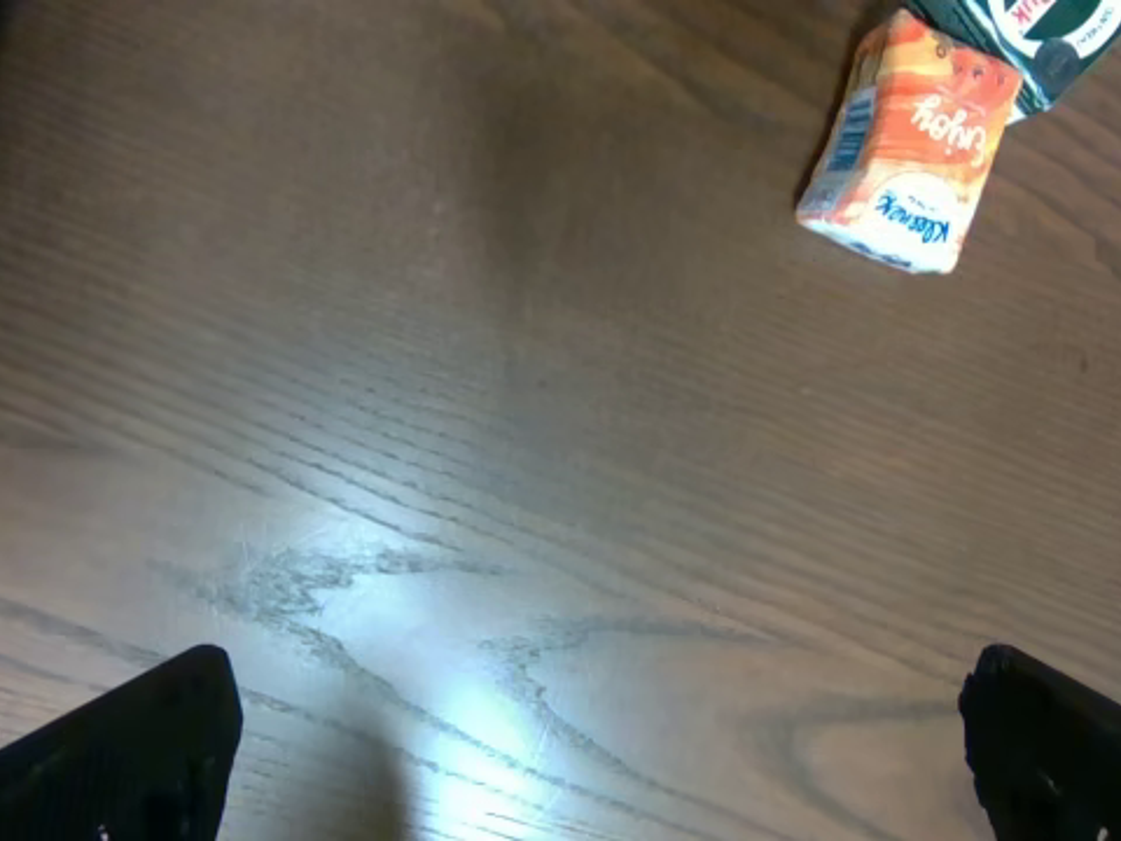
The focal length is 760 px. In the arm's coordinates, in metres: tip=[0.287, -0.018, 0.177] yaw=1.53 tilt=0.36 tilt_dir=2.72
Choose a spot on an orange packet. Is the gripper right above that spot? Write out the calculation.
Orange packet: at (893, 197)
Where the gripper would land: (516, 454)
Offset right in the picture ≈ 0.122 m
Offset up in the picture ≈ 0.090 m
Picture right, in the arm's axes = (cos(yaw), sin(yaw)) = (cos(1.53), sin(1.53)) = (0.041, 0.999)
Picture up, in the arm's axes = (-sin(yaw), cos(yaw)) = (-0.999, 0.041)
Move = offset right * picture right + offset up * picture up = 0.122 * (0.041, 0.999) + 0.090 * (-0.999, 0.041) = (-0.085, 0.126) m
New position = tip + move = (0.287, -0.018) + (-0.085, 0.126) = (0.202, 0.108) m
Length of the move = sqrt((-0.085)^2 + 0.126^2) = 0.152 m
Lined up (within 0.02 m)? 0.152 >= 0.02, so no
